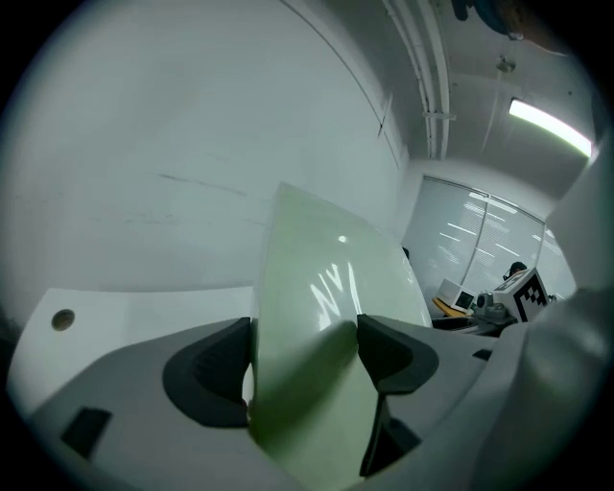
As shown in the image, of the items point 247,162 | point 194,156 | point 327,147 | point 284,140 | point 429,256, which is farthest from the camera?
point 429,256

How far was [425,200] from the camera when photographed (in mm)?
1799

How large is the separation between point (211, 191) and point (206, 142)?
7.03 inches

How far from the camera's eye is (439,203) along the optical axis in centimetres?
166.3

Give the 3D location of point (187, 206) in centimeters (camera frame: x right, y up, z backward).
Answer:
(-42.6, 14.3, -42.3)

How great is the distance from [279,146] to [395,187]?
1.801m

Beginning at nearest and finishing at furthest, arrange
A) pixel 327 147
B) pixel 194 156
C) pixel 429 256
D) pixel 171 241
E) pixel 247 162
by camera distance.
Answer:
pixel 194 156
pixel 171 241
pixel 247 162
pixel 327 147
pixel 429 256

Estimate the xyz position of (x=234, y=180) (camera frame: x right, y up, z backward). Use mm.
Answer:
(-284, 259, -507)

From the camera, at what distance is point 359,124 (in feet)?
2.783

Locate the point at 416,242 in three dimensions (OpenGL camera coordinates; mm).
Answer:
(1658, 66, -1880)

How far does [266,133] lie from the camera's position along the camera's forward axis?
1.663 ft

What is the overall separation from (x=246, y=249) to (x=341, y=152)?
83.3cm

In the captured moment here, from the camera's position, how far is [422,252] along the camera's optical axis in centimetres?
181.9

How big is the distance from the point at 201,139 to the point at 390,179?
6.132 ft

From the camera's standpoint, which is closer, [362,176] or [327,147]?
[327,147]

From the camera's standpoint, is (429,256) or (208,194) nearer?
(208,194)

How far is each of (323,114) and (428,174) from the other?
2.167 m

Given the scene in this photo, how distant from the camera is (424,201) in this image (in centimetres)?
180.8

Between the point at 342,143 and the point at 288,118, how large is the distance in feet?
1.415

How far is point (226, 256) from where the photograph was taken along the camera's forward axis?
1.969ft

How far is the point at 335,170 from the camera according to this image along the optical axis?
2.846ft

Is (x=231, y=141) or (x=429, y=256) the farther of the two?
(x=429, y=256)

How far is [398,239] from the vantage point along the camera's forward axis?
80.72 inches
